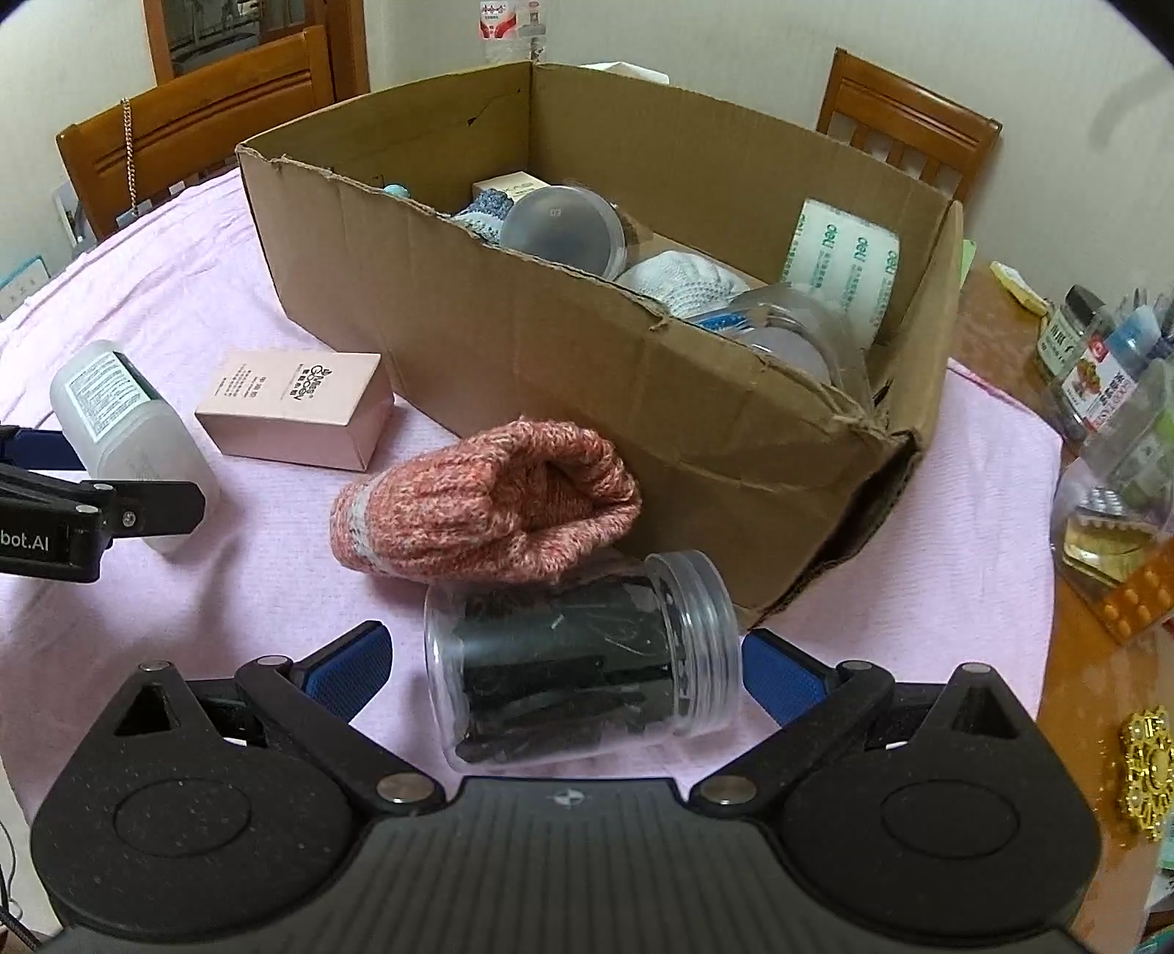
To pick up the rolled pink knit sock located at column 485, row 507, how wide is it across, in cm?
Around 3.6 centimeters across.

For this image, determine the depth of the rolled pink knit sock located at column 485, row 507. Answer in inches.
Somewhere near 4.6 inches.

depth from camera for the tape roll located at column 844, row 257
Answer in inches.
7.7 inches from the camera.

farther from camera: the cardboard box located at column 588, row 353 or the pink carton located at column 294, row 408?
That would be the pink carton.

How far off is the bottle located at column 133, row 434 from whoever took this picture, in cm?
Roughly 14.2 centimeters.

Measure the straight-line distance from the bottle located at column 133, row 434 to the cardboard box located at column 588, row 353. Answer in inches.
I get 6.1 inches.

